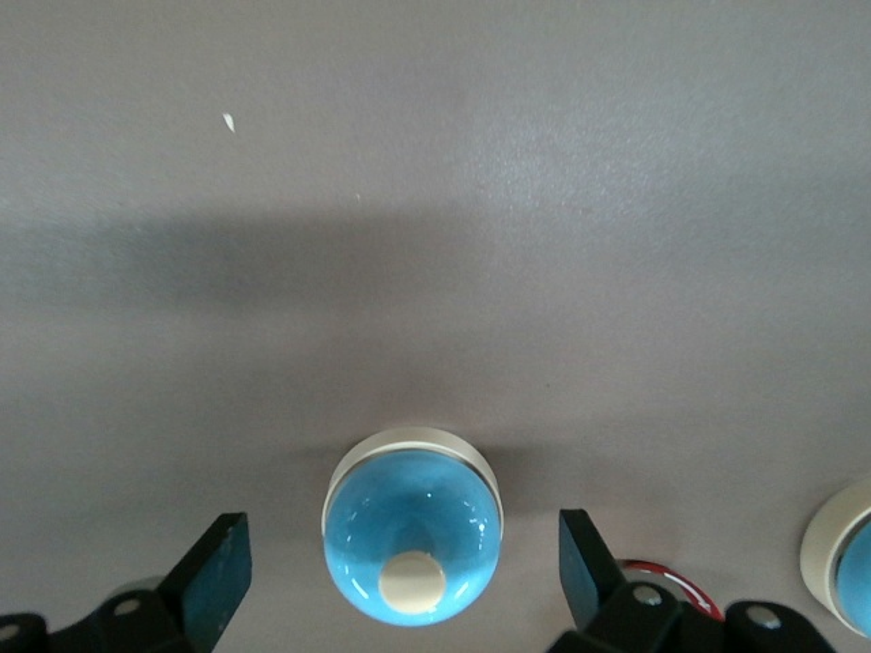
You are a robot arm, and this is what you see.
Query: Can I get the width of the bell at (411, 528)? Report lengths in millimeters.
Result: 58 millimeters.
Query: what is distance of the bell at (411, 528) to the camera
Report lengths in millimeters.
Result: 158 millimeters.
